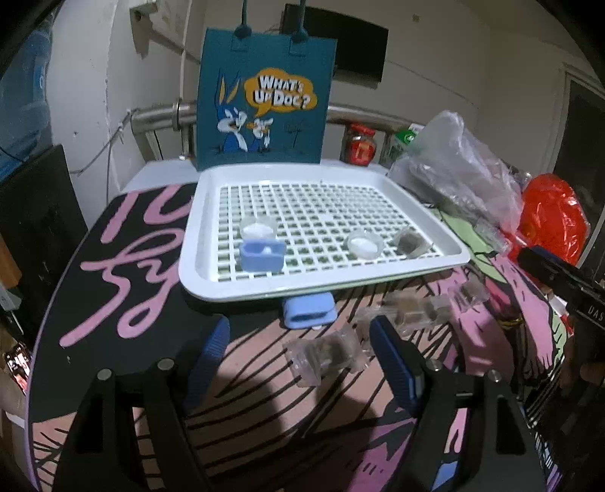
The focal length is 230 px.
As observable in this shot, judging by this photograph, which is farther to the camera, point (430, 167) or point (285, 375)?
point (430, 167)

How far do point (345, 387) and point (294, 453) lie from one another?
0.198ft

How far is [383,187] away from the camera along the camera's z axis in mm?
387

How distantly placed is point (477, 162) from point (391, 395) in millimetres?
461

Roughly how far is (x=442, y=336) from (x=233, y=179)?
0.348 meters

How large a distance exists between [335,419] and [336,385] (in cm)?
2.6

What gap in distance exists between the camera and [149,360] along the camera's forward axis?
134 millimetres

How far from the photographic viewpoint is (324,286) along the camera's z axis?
0.172 metres

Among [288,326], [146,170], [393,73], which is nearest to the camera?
[288,326]

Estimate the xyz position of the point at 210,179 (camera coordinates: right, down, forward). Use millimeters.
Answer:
(-129, -110, 307)

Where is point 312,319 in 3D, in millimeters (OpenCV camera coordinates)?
(10, 49, 173)

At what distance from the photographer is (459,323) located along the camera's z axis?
0.642 feet

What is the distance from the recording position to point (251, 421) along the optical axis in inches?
4.65

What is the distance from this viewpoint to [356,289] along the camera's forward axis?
0.718ft

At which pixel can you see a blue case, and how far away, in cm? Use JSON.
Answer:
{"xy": [262, 257], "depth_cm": 19.3}

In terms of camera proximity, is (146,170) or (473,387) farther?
(146,170)

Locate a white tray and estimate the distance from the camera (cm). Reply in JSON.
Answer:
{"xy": [446, 242], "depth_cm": 26.5}

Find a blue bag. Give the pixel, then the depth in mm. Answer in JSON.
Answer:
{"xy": [265, 98], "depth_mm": 371}

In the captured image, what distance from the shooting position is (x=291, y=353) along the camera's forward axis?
15.2 centimetres

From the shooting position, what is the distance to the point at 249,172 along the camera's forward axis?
0.343 m
